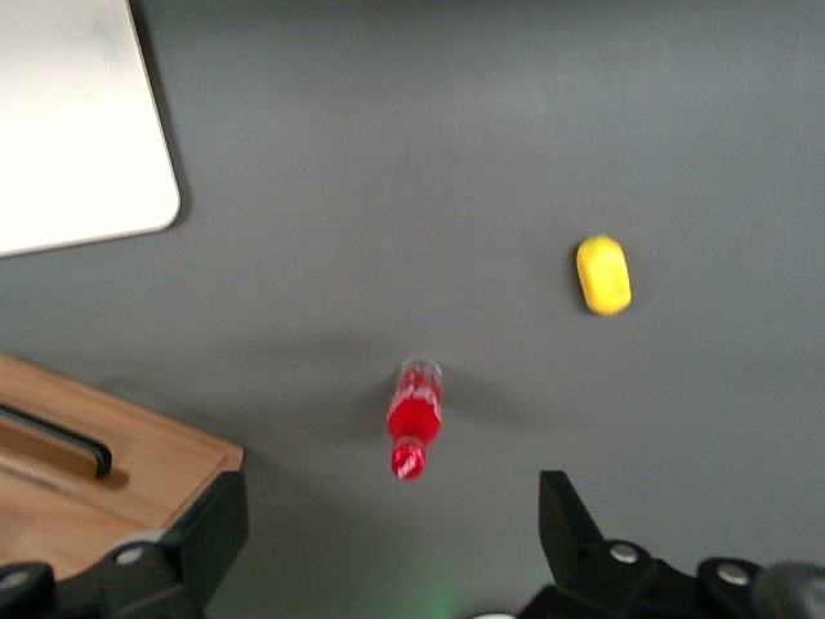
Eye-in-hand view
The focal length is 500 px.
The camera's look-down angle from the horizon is 75 deg.
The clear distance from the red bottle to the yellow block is 173 mm.
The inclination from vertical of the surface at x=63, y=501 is 5 deg.
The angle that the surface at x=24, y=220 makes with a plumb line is 89 deg.
